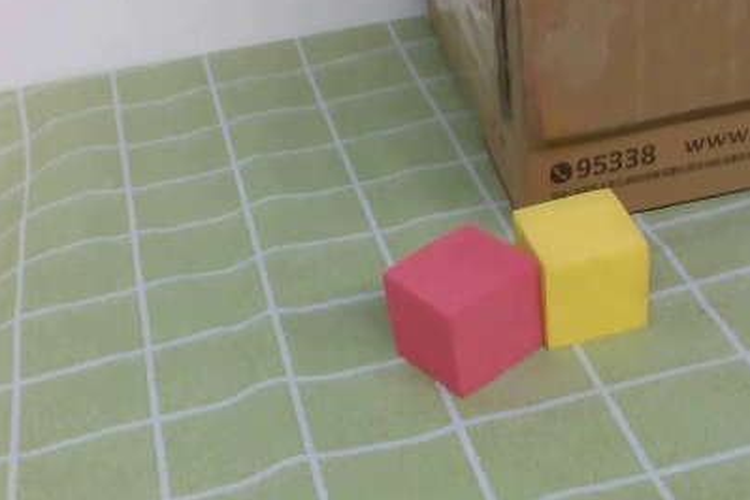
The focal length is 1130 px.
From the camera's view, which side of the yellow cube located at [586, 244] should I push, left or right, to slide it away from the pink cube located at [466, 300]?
Left
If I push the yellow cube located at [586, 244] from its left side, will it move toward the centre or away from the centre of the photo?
Away from the centre
